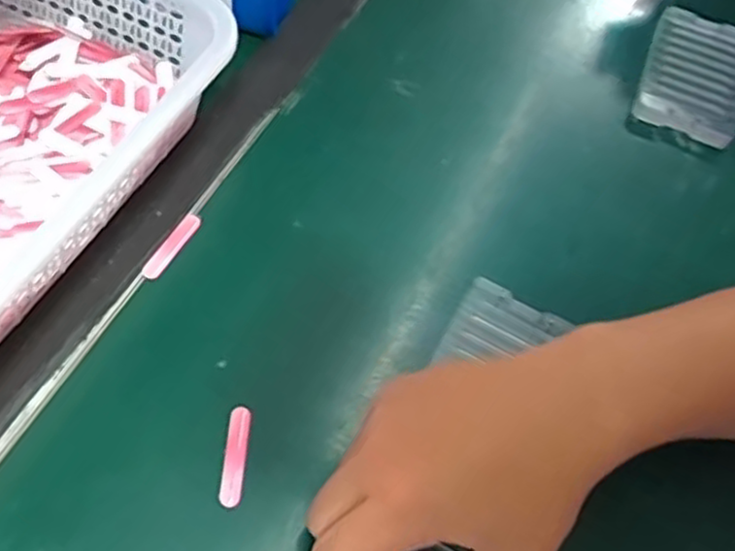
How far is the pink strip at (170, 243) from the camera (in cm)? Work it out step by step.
Opposite edges: (197, 215), (144, 280)
True size ≈ 5.1 cm
Apparent size = √((197 − 144)² + (280 − 215)²) = 84 px
Focal length ≈ 730 px
Distance = focal length × true size ÷ apparent size = 730 × 5.1 ÷ 84 = 44.3 cm
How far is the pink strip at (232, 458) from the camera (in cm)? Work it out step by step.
Opposite edges: (242, 405), (227, 509)
True size ≈ 5.4 cm
Apparent size = √((242 − 227)² + (509 − 405)²) = 105 px
Distance = focal length × true size ÷ apparent size = 730 × 5.4 ÷ 105 = 37.5 cm
